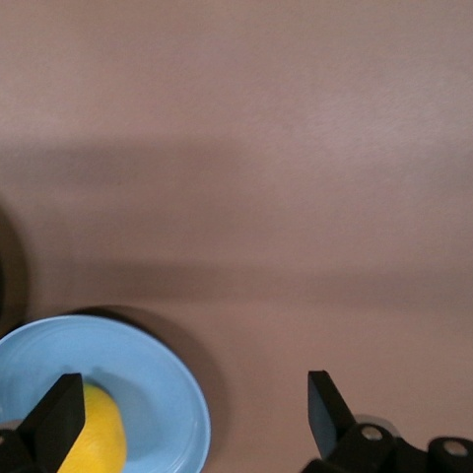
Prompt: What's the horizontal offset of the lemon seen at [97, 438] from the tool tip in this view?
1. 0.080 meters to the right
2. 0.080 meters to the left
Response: 2

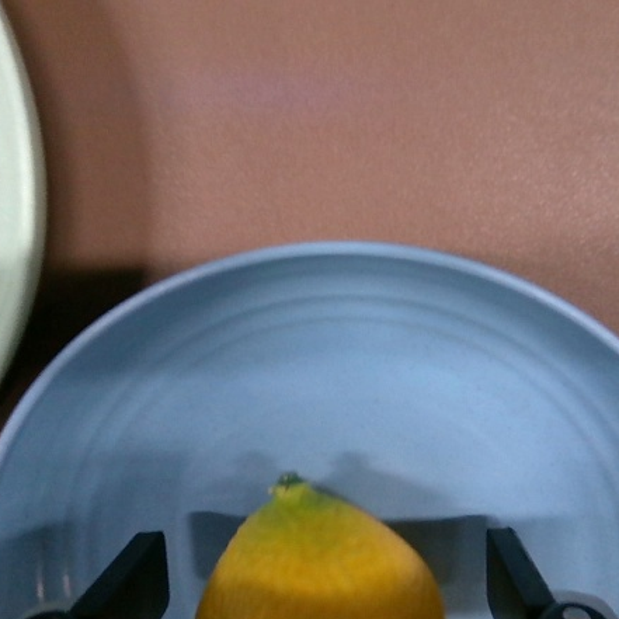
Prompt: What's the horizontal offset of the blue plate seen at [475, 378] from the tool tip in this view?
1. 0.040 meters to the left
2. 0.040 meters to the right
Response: 2

